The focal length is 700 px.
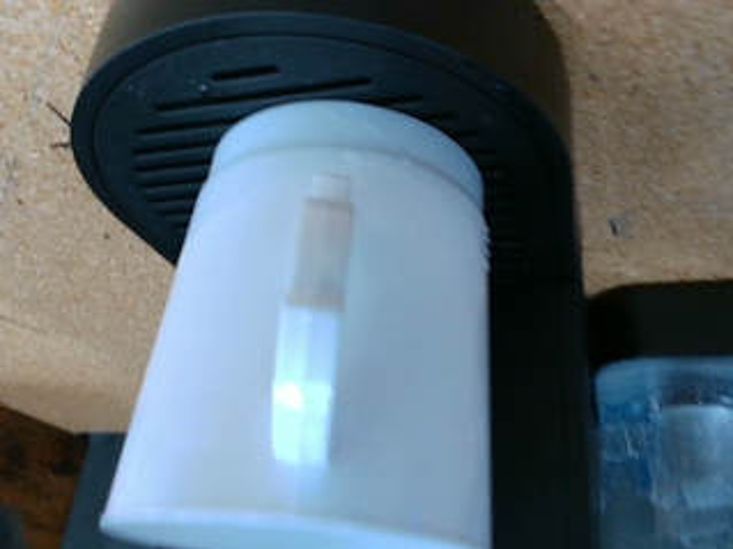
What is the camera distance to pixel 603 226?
22.8 cm

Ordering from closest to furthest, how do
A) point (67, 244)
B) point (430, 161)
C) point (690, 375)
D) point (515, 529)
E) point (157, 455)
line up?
1. point (157, 455)
2. point (430, 161)
3. point (515, 529)
4. point (690, 375)
5. point (67, 244)

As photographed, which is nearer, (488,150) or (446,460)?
(446,460)

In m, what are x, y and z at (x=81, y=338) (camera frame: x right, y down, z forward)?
(-0.149, 0.034, 0.372)

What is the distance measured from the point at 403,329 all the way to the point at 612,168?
0.111 metres

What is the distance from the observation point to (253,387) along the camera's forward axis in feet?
0.362

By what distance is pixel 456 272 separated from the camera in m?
0.134

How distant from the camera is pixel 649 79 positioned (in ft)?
0.549

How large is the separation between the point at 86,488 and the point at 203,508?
1.727 feet

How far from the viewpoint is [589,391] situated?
0.666ft

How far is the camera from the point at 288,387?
8.7cm

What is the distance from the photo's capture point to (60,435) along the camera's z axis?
0.567 m

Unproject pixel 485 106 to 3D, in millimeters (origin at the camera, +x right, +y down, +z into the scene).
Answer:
(23, -33, 138)

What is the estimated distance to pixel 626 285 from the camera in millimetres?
262

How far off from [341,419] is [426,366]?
0.020 metres

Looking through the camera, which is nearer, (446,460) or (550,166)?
(446,460)

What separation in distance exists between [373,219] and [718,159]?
0.384 feet

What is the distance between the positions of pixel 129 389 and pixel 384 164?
1.196ft

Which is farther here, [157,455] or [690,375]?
[690,375]

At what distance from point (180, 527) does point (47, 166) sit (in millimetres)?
155

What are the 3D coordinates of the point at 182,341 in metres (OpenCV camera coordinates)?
(-0.032, 0.012, 0.123)

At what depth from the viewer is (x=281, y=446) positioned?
9.8 centimetres

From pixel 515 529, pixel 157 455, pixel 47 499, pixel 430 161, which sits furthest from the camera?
pixel 47 499
